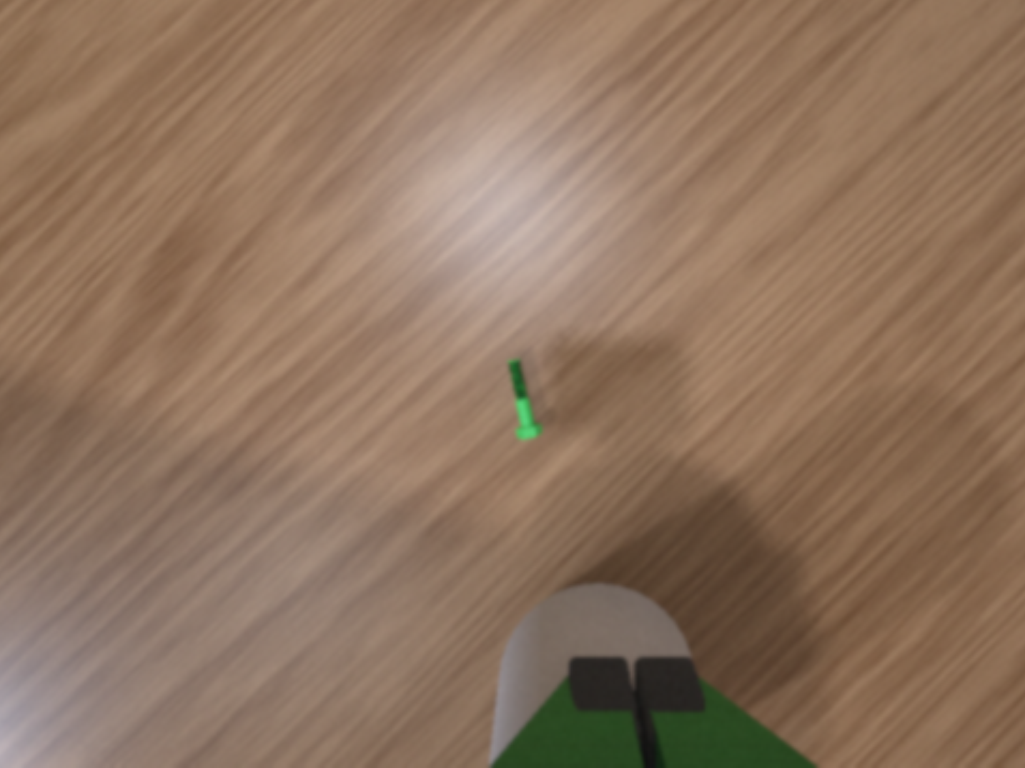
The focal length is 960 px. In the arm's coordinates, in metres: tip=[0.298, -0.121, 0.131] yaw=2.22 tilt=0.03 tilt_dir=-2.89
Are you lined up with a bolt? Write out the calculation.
Bolt: at (522, 402)
Where the gripper would land: (576, 433)
Gap right in the picture ≈ -0.019 m
Gap up in the picture ≈ 0.012 m
Picture right, in the arm's axes = (cos(yaw), sin(yaw)) = (cos(2.22), sin(2.22)) = (-0.605, 0.797)
Picture up, in the arm's axes = (-sin(yaw), cos(yaw)) = (-0.797, -0.605)
Move = gap right × picture right + gap up × picture up = -0.019 × (-0.605, 0.797) + 0.012 × (-0.797, -0.605) = (0.002, -0.022) m
New position = tip + move = (0.298, -0.121) + (0.002, -0.022) = (0.300, -0.143) m
Distance to move = √(0.002² + (-0.022)²) = 0.022 m
Lined up (within 0.02 m)? 0.022 ≥ 0.02, so no
